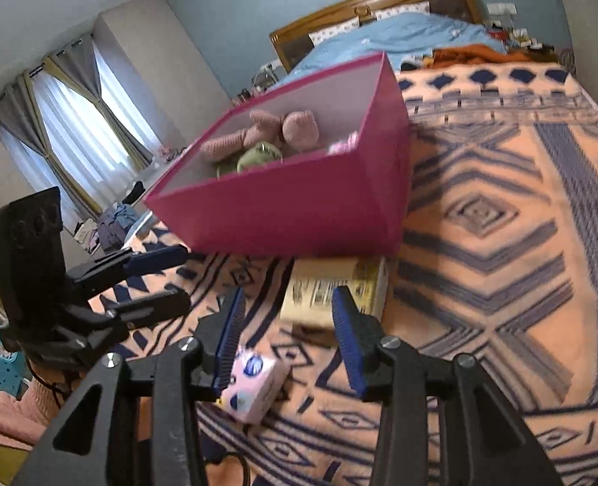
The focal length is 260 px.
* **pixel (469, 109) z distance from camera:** 27.0 centimetres
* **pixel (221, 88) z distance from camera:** 257.0 centimetres
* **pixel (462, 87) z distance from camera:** 30.8 centimetres
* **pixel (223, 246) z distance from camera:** 30.1 centimetres
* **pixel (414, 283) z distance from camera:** 18.1 centimetres
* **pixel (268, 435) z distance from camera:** 14.6 centimetres
